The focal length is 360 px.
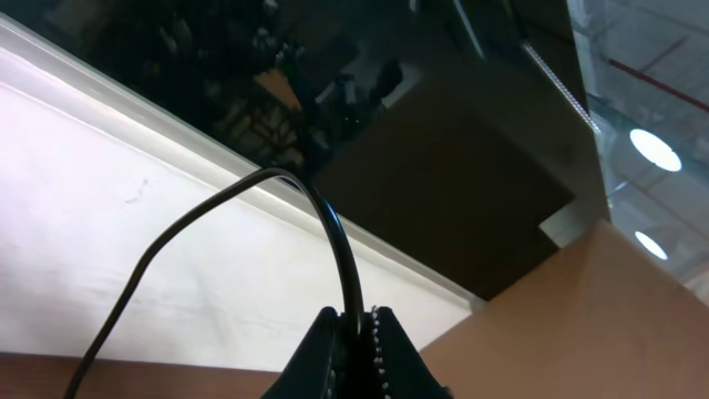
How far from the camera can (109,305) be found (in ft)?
1.522

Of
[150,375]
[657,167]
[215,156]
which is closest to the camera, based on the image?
[215,156]

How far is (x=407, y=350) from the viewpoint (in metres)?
0.069

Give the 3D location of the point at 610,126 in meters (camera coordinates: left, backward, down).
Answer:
(-2.263, -3.175, -0.651)

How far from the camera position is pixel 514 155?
2.309ft

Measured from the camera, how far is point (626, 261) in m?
0.826

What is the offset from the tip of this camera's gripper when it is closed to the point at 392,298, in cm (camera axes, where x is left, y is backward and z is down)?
(-7.7, -66.6, 17.5)

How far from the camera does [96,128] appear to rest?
12.50 inches

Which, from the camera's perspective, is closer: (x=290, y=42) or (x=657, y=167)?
(x=290, y=42)

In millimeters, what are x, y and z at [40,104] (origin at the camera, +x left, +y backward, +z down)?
(258, -290, -78)

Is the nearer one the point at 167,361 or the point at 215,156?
the point at 215,156

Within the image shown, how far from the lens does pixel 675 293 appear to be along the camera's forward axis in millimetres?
752

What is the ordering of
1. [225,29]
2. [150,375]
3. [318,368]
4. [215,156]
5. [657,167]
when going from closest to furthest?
[318,368], [225,29], [215,156], [150,375], [657,167]

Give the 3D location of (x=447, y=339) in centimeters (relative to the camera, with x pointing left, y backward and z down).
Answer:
(-25.6, -102.0, 39.7)

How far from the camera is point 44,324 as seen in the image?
0.444 meters

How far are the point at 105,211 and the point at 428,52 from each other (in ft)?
1.424

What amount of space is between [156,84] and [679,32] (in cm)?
337.9

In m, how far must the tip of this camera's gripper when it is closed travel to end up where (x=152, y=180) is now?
0.350

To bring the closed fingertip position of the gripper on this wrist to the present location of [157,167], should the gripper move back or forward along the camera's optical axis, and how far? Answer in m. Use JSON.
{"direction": "forward", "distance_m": 0.268}

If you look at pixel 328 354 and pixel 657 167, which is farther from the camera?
pixel 657 167

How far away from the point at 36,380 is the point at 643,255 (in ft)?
3.698

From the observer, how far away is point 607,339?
792 millimetres

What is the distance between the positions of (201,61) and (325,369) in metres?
0.401

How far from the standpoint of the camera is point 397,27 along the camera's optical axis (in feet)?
1.473

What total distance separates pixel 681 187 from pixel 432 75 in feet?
11.676

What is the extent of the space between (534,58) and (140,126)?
1.820 ft

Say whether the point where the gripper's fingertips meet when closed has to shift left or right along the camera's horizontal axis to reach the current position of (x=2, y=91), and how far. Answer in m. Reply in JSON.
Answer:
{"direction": "left", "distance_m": 0.272}
